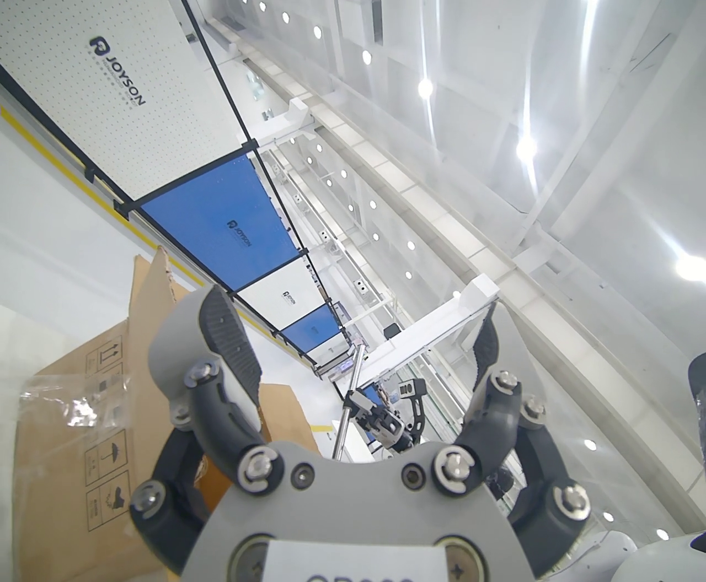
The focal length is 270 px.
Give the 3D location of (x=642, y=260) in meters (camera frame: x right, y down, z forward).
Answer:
(6.680, -0.701, 5.768)

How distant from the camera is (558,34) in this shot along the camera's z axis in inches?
192.23

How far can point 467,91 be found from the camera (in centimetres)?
704.3

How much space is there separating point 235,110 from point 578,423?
10564mm

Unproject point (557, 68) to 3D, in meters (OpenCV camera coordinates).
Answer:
(4.290, -4.880, 5.265)

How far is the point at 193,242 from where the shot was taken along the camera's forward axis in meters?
2.495

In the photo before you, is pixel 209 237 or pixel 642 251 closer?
pixel 209 237

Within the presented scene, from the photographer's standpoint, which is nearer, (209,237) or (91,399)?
(91,399)

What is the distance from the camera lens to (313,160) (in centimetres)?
1198.3

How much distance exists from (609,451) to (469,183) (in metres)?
9.040

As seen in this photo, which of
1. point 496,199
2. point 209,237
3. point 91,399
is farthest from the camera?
point 496,199

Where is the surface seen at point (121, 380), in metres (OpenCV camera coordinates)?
(-0.244, 0.091, 0.255)

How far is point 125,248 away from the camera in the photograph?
1755 millimetres

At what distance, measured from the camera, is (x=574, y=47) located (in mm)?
4798

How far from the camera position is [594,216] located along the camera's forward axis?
243.84 inches

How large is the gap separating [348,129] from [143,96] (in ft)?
34.327

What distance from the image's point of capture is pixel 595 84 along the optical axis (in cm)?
488.2

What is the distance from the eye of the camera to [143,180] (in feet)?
6.203

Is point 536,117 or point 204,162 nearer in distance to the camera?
point 204,162

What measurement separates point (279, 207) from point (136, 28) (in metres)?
1.592

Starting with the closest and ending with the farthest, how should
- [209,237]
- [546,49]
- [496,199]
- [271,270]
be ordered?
[209,237]
[271,270]
[546,49]
[496,199]

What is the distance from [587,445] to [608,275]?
5.008 m

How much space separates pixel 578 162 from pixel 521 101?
80.02 inches
